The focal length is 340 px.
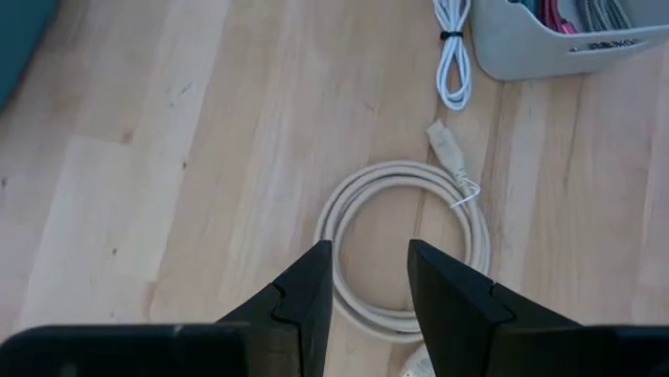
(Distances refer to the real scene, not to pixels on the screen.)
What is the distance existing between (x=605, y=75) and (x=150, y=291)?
1.364 ft

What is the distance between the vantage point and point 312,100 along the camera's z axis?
0.277 metres

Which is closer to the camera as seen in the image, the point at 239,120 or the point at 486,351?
the point at 486,351

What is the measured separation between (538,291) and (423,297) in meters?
0.231

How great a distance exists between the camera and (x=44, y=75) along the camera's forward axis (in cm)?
26.9

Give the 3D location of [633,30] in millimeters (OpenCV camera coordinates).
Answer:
(184, -100, 208)

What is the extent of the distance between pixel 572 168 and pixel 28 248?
1.435 ft

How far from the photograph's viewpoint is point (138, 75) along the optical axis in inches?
10.74

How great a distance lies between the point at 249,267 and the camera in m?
0.262

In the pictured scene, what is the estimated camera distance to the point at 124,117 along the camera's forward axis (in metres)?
0.269

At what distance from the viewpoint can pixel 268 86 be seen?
0.276m

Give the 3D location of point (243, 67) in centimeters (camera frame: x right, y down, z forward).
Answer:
(-7.8, -10.2, 27.7)

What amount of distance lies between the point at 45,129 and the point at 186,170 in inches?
4.59

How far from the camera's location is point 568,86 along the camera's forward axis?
0.940 feet

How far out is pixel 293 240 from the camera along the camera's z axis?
0.870 feet

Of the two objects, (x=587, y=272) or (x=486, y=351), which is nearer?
(x=486, y=351)

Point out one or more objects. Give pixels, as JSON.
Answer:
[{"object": "cream cable coil", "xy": [402, 246]}]
